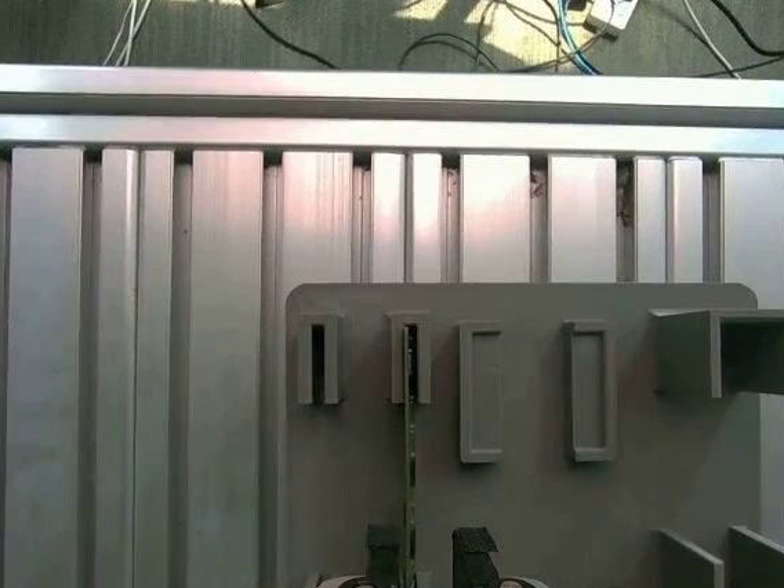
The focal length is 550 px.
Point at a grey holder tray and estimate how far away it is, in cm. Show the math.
Position in the image: (588, 413)
Edge pixels: (287, 472), (758, 472)
Size in pixels = 758 - 287 = 471 px
Real size ~ 20.5 cm
Depth = focal length * real size / size in pixels = 550 * 20.5 / 471 = 23.9 cm
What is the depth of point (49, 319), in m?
0.238
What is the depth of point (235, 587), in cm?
23.6
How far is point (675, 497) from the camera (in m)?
0.236
